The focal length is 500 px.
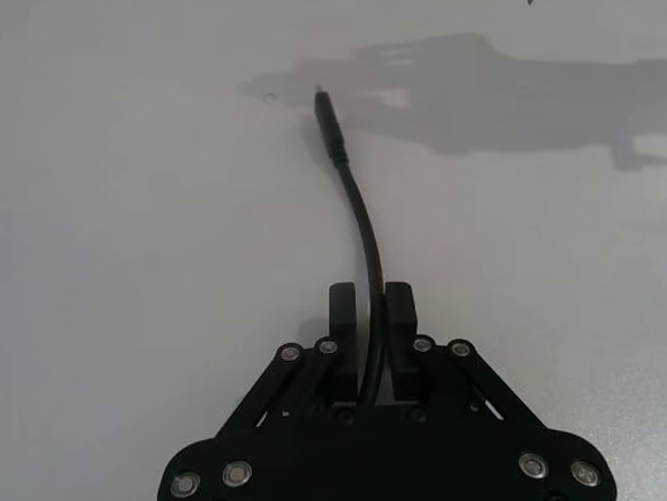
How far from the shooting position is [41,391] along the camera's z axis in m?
0.173

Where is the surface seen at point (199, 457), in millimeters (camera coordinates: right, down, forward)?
(-28, 43, 104)

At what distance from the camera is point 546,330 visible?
17.0 centimetres

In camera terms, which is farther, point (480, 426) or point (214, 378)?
point (214, 378)

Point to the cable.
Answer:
[361, 214]

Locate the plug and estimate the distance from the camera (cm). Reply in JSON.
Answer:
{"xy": [325, 118], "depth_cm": 23.0}

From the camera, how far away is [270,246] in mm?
204

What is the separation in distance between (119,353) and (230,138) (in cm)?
11.7

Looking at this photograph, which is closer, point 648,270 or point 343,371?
point 343,371

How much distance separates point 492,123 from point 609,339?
0.120 metres

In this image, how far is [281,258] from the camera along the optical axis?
0.199m

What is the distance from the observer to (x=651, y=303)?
174mm

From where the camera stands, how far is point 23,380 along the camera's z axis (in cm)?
17.6

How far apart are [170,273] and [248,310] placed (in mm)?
37

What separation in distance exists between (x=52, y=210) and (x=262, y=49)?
0.471ft

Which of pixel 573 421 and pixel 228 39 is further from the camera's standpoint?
pixel 228 39

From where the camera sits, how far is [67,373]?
0.176m

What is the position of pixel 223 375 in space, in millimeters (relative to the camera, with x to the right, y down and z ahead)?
(-38, 43, 170)

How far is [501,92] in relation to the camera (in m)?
0.255
